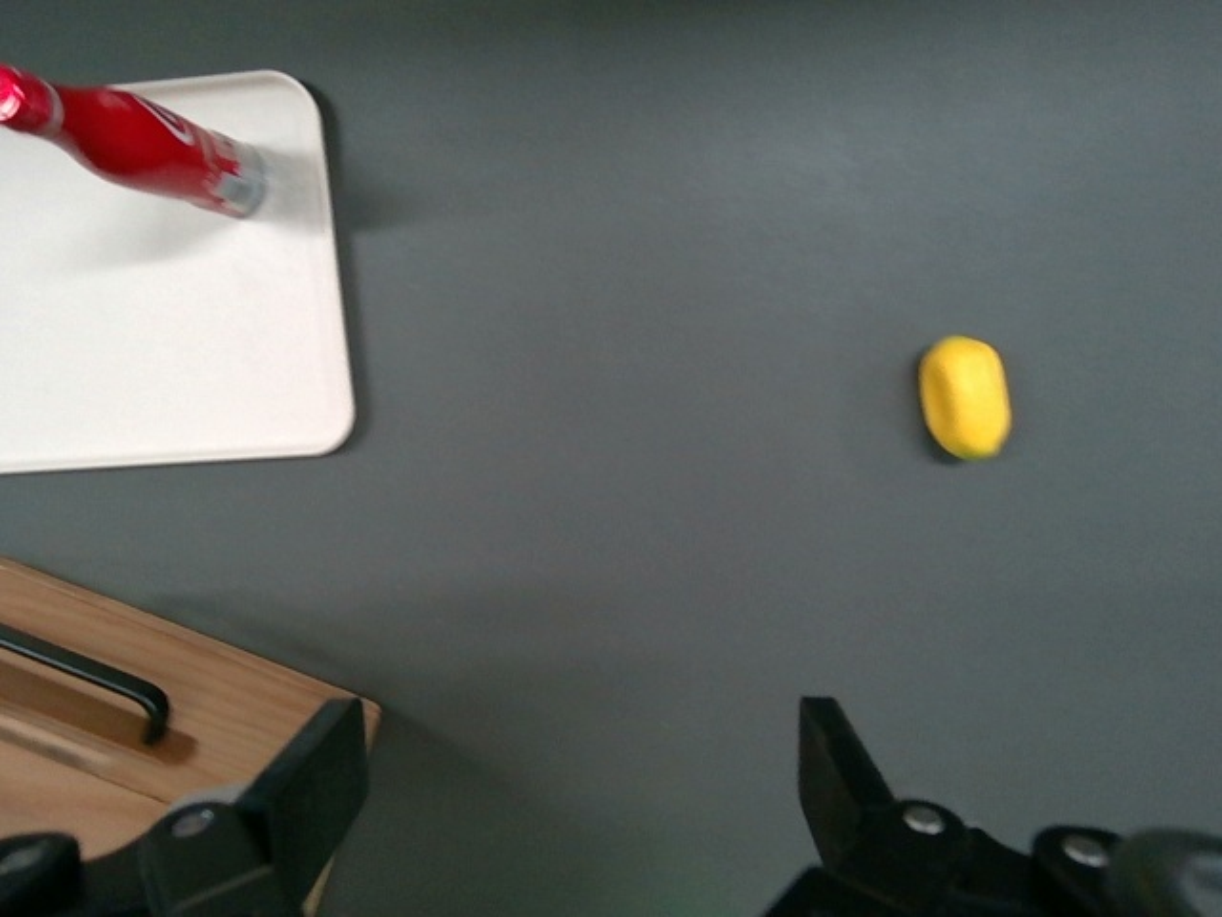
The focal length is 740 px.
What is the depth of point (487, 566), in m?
0.554
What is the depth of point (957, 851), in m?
0.088
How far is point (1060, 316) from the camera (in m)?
0.508
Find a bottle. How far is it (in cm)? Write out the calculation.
Pixel: (121, 134)
Edge pixels: (114, 182), (142, 98)
Apparent size = sqrt((142 - 114)**2 + (182 - 98)**2) = 89 px
Actual size ~ 4.9 cm
Depth = focal length * actual size / apparent size = 740 * 4.9 / 89 = 40.7 cm
